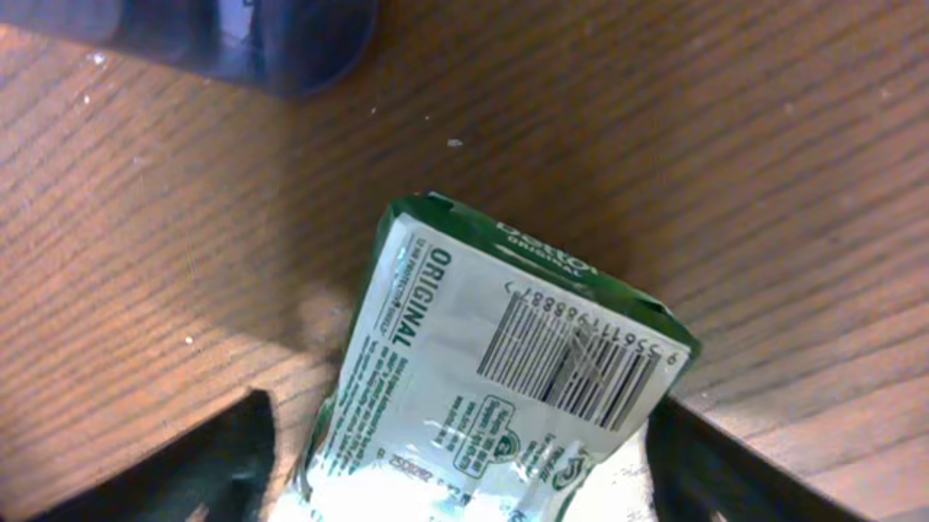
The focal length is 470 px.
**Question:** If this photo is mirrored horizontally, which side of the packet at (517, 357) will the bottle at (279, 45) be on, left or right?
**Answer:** right

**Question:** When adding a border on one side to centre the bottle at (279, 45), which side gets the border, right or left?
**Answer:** left

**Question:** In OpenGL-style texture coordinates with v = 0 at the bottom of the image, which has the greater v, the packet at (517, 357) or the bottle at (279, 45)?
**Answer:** the bottle

